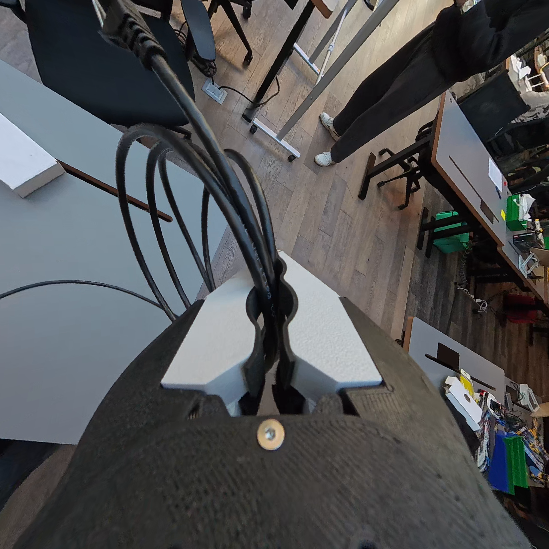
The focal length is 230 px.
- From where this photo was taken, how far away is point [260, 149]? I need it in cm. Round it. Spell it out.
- One hundred seventy-five centimetres
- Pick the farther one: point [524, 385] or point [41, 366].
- Point [524, 385]
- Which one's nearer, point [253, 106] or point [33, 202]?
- Point [33, 202]
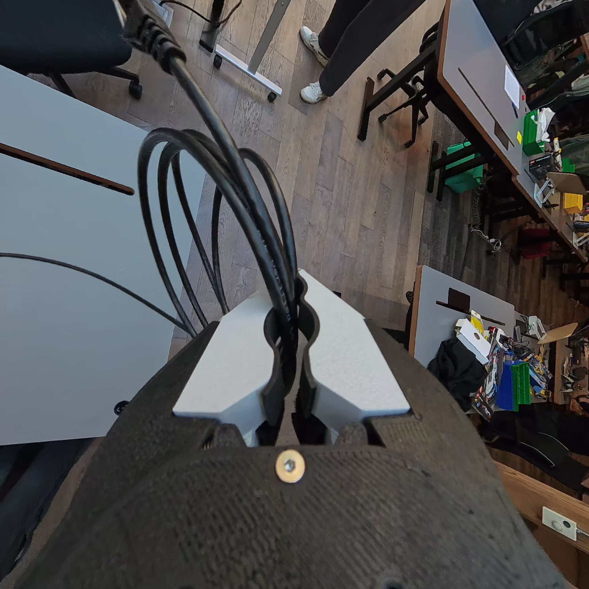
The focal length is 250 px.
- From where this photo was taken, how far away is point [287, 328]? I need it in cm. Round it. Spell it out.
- Eleven centimetres
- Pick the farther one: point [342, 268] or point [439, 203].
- Point [439, 203]
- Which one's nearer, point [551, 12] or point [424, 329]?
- Point [424, 329]
